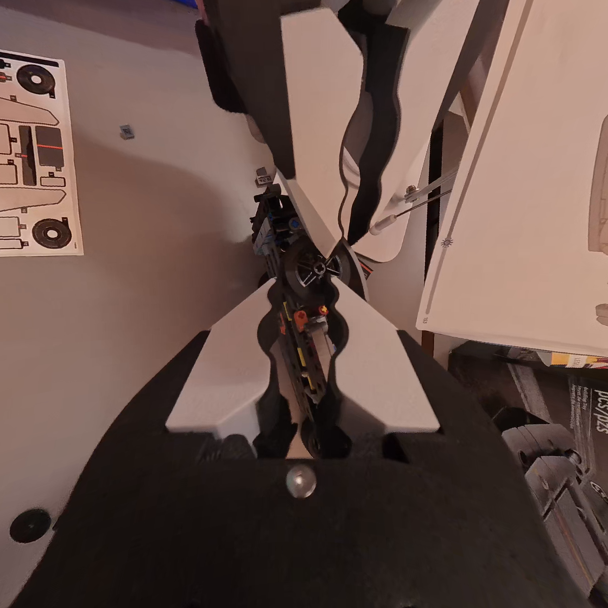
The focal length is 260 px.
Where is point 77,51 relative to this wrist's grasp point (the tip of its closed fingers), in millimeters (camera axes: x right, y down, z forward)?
(-191, -197, 62)

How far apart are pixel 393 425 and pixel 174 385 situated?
6.0 cm

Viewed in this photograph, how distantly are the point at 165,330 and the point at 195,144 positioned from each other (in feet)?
0.584

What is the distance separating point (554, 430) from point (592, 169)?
0.228 m

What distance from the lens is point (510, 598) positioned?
0.121 ft

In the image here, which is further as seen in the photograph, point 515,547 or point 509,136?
point 509,136

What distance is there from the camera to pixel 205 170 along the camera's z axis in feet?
0.806

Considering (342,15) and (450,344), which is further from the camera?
(450,344)

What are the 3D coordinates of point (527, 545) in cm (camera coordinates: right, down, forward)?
(3.9, 4.2, 4.5)

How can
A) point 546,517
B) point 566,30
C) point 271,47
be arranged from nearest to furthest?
point 271,47 → point 566,30 → point 546,517

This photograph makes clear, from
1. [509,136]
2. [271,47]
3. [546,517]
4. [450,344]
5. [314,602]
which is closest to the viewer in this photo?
[314,602]

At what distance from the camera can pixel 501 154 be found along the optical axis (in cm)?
11.6

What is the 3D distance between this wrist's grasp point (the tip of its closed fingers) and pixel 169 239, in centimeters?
15.6

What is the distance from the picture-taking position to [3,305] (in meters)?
0.196

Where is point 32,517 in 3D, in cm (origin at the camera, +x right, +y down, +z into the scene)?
(-21.1, 16.6, 19.8)

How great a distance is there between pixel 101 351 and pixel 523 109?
0.309m

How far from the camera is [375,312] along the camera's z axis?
102 mm

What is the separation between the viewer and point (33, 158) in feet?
0.668

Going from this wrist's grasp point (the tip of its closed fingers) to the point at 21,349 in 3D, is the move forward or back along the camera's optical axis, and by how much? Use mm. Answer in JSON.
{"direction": "forward", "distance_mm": 47}

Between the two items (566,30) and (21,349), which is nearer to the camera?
(566,30)

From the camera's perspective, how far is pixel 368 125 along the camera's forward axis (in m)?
0.112

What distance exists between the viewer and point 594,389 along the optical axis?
0.684 feet

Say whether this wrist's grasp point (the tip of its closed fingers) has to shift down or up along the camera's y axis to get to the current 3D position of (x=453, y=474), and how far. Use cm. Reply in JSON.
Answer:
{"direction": "down", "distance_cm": 5.1}

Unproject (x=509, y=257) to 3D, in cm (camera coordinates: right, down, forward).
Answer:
(11.5, -2.6, 14.3)

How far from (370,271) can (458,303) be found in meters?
0.131

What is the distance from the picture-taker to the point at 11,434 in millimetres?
196

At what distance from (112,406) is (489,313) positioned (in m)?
0.299
